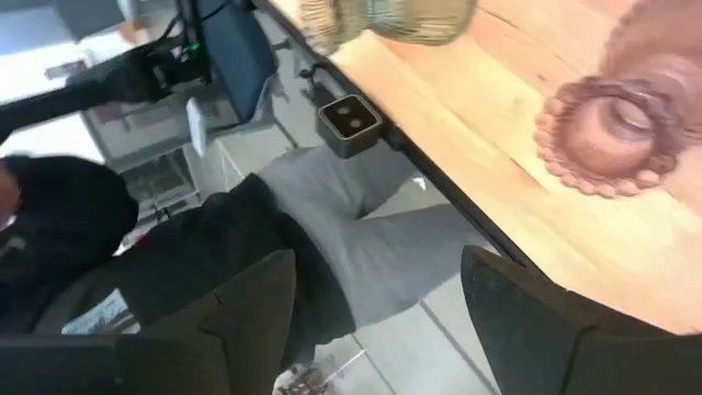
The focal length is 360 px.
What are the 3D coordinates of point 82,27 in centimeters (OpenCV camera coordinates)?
(-128.0, -82.7, 170.1)

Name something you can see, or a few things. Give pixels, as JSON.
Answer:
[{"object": "pink glass holder", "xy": [614, 125]}]

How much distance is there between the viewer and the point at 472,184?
0.278 meters

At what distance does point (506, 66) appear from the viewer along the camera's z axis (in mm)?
211

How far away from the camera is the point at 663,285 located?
0.637 feet

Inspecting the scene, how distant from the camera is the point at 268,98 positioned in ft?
4.958

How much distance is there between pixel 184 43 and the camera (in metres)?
0.646

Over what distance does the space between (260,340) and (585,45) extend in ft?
0.648

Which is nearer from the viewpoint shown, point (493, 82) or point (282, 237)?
point (493, 82)

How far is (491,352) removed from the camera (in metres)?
0.088

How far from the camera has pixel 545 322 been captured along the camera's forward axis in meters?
0.068

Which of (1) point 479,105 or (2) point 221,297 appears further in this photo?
(1) point 479,105

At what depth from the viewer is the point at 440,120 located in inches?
10.78

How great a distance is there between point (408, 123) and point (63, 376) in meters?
0.293

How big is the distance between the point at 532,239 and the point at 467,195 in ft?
0.191

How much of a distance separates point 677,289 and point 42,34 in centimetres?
560.2

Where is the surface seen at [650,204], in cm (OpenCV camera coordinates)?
(15.5, 0.3, 18.1)

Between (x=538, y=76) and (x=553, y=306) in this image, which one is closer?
(x=553, y=306)
